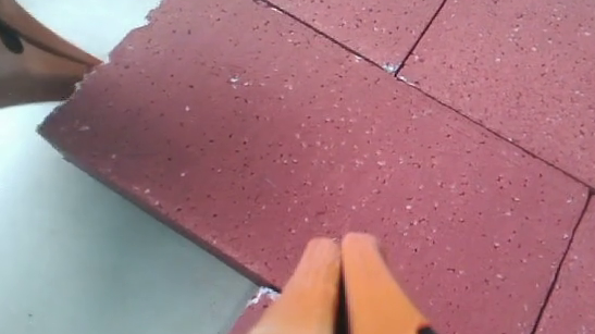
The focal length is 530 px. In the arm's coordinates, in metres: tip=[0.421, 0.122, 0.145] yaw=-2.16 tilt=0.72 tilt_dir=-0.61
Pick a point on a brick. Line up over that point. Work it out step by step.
Brick: at (545, 59)
Where the gripper would land: (334, 307)
Offset right in the image ≈ 0.110 m
Offset up in the image ≈ 0.129 m
Image right, in the arm's axes = (cos(yaw), sin(yaw)) = (cos(-2.16), sin(-2.16)) = (-0.556, -0.831)
Image up, in the arm's axes = (-sin(yaw), cos(yaw)) = (0.831, -0.556)
Move = offset right × image right + offset up × image up = 0.110 × (-0.556, -0.831) + 0.129 × (0.831, -0.556) = (0.046, -0.163) m
Target = tip + move = (0.421, 0.122) + (0.046, -0.163) = (0.467, -0.041) m
Distance to move = √(0.046² + (-0.163)²) = 0.169 m
Lined up to begin with (within 0.02 m)? 0.169 ≥ 0.02, so no
